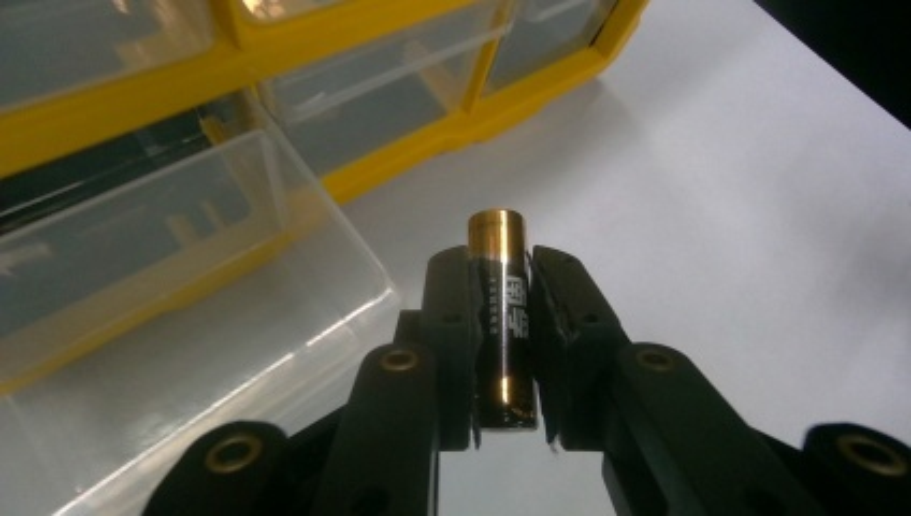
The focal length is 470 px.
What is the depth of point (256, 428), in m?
0.060
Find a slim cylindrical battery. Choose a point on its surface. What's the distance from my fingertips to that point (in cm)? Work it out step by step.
Where the fingertips would meet: at (495, 289), depth ≈ 11.4 cm
Slim cylindrical battery: at (503, 388), depth ≈ 8.5 cm
Forward = object depth - fingertip depth = 8.5 - 11.4 = -2.9 cm
Right of the fingertips ≈ -0.1 cm
Down from the fingertips ≈ 1.6 cm
Total distance = sqrt(forward^2 + right^2 + down^2) = sqrt((-2.9)^2 + (-0.1)^2 + 1.6^2) = 3.3 cm
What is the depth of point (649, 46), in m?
0.379
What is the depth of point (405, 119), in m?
0.238
